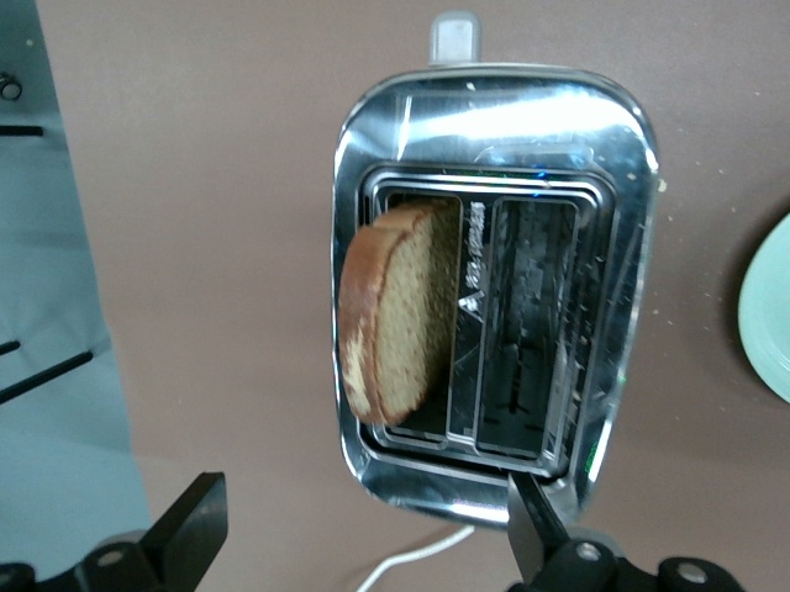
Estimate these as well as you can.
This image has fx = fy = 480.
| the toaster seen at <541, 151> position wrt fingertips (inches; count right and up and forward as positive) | [3, 5, 2] |
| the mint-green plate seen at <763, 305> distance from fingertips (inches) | 14 |
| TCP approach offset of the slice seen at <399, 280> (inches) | 2 |
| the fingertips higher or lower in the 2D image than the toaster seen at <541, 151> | lower |
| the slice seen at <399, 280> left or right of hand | right |
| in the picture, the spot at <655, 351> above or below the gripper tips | above |
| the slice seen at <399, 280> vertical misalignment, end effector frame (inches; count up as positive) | 3 |
